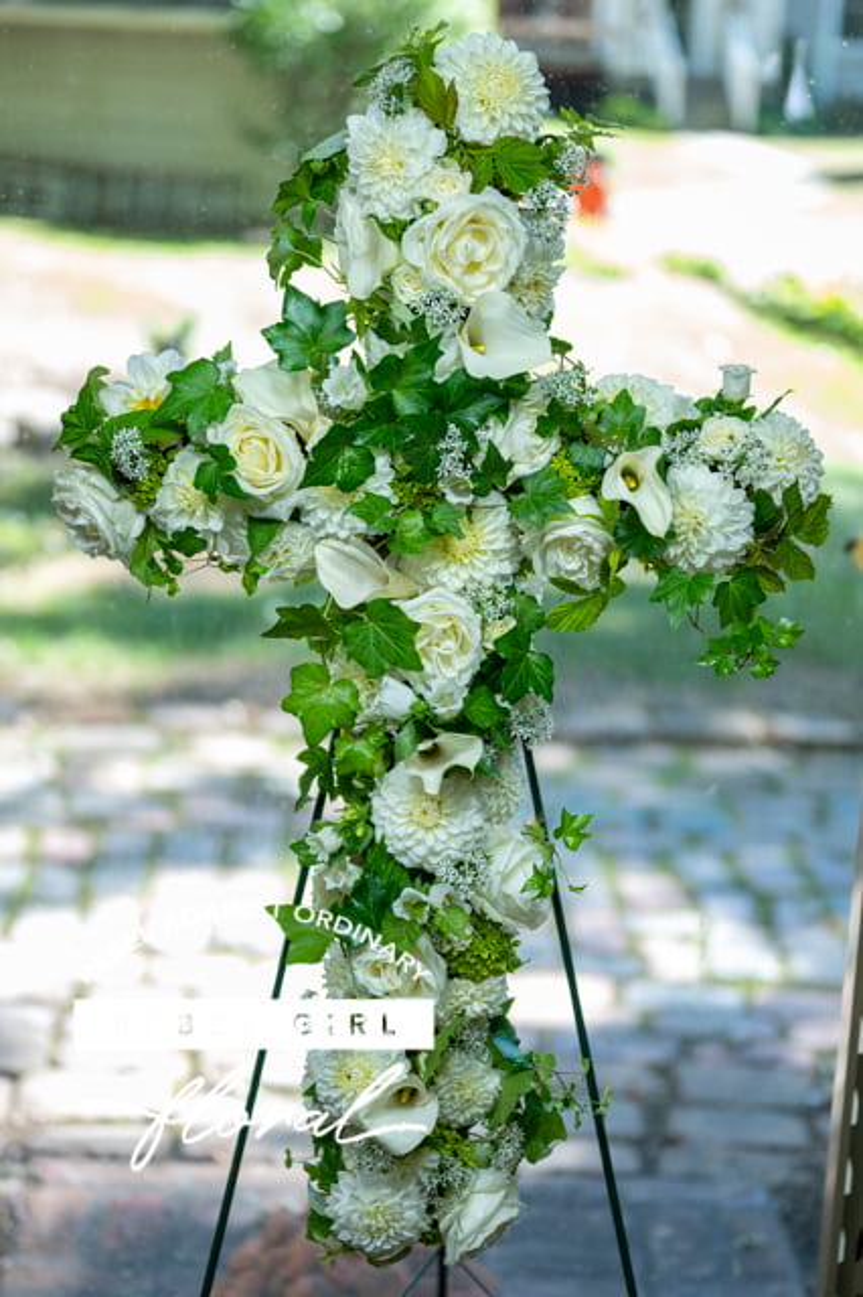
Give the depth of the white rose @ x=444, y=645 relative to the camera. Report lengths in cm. The depth is 168.4 centimetres.
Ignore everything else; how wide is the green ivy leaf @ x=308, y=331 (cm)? About 5.5 centimetres.
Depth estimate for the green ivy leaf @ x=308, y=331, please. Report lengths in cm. Estimated at 169.8 centimetres.
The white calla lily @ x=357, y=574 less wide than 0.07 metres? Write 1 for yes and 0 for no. 1
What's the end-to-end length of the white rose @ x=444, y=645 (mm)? 81 millimetres end to end.
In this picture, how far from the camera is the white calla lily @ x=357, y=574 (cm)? 170.0 centimetres.
